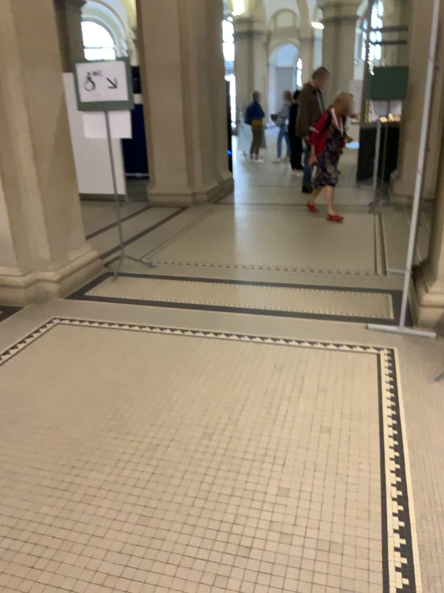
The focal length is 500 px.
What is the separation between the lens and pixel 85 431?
93.8 inches

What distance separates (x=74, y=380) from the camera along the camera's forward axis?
283cm

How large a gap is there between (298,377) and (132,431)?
38.3 inches

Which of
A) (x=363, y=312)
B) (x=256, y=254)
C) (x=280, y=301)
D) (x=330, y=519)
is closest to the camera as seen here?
(x=330, y=519)

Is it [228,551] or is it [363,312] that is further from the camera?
[363,312]

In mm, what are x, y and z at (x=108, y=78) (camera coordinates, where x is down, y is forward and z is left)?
(-1780, 4105, 943)

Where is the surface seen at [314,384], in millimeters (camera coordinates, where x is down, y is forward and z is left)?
(490, 2717, -500)

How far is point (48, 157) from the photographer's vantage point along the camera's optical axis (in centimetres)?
394

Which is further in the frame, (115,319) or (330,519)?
(115,319)

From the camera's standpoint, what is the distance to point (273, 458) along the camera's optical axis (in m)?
2.16

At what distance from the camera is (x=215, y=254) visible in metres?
4.95

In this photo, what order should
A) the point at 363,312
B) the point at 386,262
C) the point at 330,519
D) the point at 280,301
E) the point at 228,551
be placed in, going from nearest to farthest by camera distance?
the point at 228,551 < the point at 330,519 < the point at 363,312 < the point at 280,301 < the point at 386,262

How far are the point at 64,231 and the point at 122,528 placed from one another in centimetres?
295

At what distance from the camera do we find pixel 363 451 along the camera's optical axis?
218 cm

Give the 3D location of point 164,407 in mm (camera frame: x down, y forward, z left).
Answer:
(577, 2545, 301)

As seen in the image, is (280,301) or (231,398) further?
(280,301)

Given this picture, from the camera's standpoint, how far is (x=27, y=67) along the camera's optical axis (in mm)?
3678

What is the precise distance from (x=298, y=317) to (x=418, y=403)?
48.5 inches

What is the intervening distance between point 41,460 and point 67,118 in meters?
2.98

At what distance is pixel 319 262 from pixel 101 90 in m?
2.41

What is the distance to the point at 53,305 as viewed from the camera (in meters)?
3.91

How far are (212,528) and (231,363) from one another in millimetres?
1239

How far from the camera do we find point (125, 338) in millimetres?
3334
